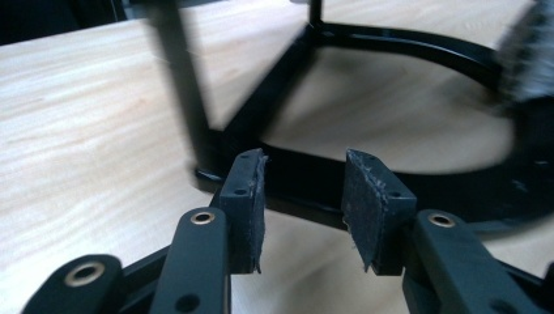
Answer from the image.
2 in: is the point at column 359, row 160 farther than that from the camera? yep
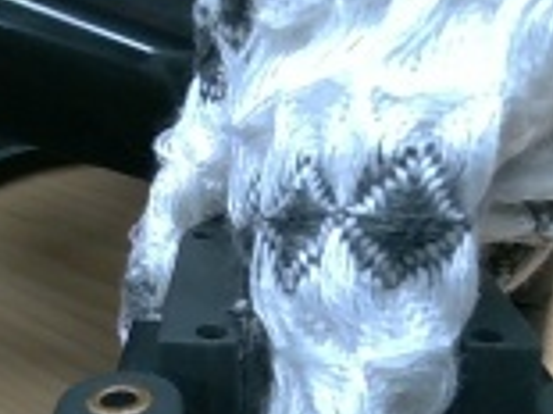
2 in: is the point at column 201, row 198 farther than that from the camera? yep
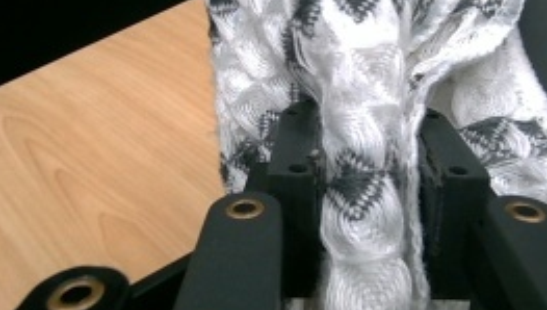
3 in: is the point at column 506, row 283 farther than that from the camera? nope
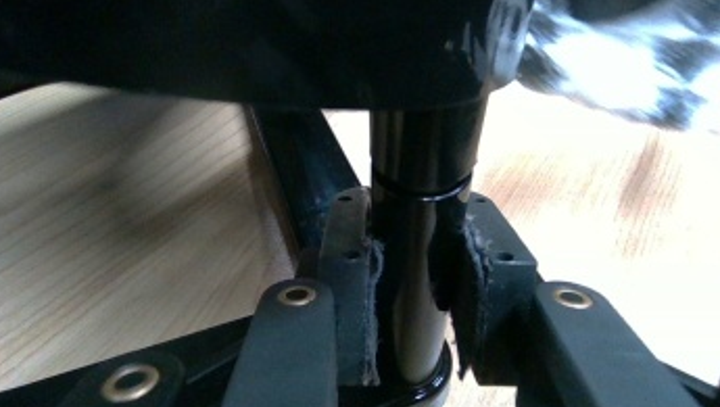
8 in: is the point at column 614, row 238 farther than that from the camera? nope
